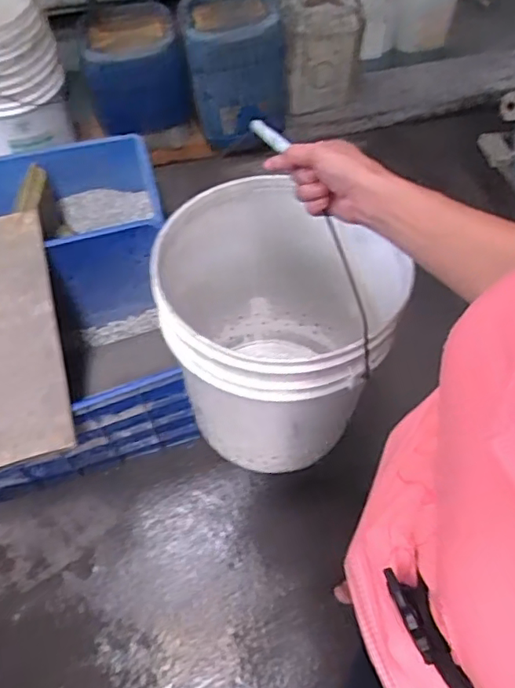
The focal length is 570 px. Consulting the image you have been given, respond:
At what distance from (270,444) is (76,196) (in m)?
1.148

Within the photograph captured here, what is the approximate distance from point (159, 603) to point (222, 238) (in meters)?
0.825

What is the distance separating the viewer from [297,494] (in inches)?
53.03

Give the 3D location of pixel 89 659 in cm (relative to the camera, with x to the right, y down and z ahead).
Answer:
(-34.9, 65.5, 117.1)

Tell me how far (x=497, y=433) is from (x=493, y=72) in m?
2.107

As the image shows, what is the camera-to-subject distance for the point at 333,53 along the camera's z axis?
1.752m

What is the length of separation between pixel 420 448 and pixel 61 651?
3.463 ft

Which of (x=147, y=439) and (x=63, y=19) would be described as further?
(x=63, y=19)

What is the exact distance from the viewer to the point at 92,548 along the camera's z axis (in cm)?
129.6

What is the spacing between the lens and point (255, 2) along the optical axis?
1.647m

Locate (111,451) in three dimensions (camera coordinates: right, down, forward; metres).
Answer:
(-0.333, 0.245, 1.294)

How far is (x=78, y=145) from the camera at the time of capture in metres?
1.576

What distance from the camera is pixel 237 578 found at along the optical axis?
4.103 ft

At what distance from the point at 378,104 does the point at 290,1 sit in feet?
1.440

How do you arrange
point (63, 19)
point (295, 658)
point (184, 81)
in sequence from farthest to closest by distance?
point (63, 19)
point (184, 81)
point (295, 658)

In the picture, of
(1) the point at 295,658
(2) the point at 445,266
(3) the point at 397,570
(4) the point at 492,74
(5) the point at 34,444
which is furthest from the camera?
(4) the point at 492,74

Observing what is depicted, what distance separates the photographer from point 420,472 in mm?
425

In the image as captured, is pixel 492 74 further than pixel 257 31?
Yes

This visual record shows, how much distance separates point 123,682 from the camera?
115.2 cm

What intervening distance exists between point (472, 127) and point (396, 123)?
0.956 ft

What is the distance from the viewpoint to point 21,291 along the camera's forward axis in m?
1.200

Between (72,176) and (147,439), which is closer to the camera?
(147,439)

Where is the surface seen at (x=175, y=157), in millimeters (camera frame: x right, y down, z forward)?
(-267, -604, 1877)
